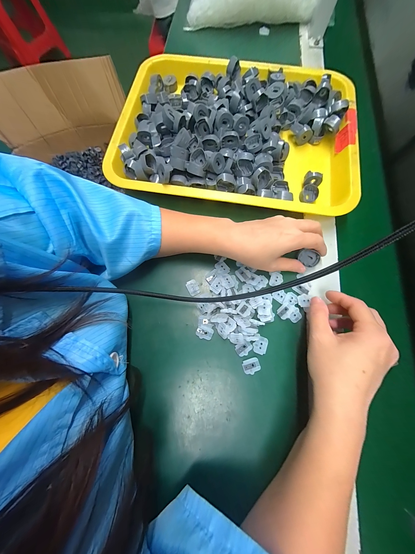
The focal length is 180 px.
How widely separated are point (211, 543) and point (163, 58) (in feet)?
2.186

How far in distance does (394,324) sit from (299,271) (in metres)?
0.195

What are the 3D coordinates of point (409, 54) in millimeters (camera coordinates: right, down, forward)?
(1007, -1106, 913)

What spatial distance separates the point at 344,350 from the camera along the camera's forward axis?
0.560 feet

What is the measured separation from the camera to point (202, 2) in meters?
0.398

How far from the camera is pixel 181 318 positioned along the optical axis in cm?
27.4

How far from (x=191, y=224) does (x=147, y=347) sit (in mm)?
173

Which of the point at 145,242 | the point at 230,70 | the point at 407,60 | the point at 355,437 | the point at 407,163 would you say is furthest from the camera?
the point at 407,60

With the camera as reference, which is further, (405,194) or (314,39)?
(405,194)

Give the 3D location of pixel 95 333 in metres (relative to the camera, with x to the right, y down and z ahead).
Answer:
(-0.117, 0.059, 0.191)

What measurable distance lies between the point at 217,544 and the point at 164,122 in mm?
469

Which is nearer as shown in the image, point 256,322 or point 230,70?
point 256,322

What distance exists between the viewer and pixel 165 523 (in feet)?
0.568

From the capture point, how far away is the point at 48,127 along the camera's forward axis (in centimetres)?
86.5

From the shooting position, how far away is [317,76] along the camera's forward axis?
0.322 m

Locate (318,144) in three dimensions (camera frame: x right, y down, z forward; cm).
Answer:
(19.6, -23.4, 32.3)

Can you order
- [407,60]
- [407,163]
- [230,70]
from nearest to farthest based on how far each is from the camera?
[230,70] < [407,163] < [407,60]

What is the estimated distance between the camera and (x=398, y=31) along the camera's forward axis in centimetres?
89.3

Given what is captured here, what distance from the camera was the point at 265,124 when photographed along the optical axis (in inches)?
10.94

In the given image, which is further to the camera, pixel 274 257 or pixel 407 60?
pixel 407 60

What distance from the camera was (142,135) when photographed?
29.5 cm

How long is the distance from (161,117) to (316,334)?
35.5cm

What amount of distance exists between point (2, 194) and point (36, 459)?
217 mm
